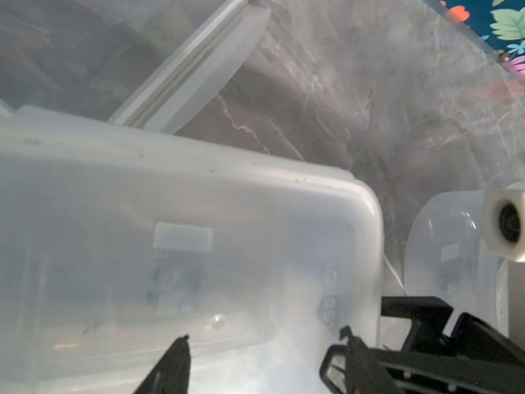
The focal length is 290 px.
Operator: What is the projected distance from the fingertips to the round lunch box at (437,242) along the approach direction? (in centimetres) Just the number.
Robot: 18.6
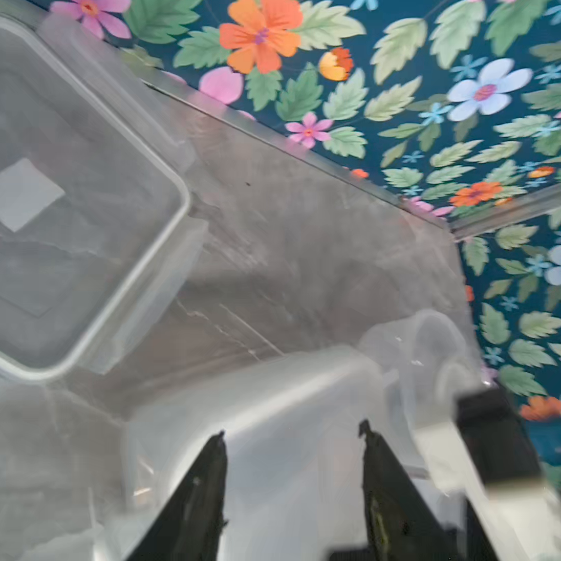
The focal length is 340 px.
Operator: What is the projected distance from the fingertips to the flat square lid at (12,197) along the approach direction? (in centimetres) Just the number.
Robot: 14.1
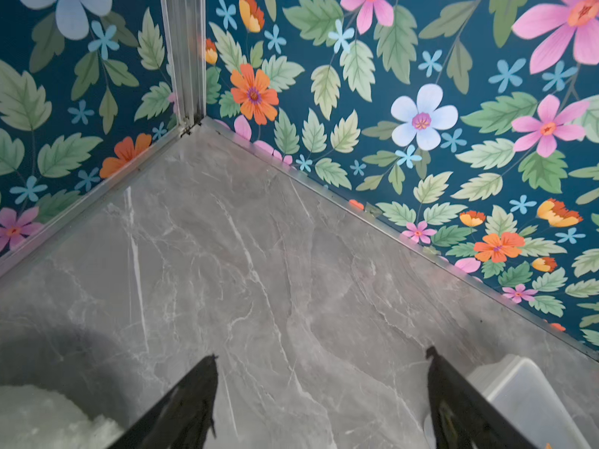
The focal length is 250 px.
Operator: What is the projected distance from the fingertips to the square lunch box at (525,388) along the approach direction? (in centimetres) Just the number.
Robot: 14.9
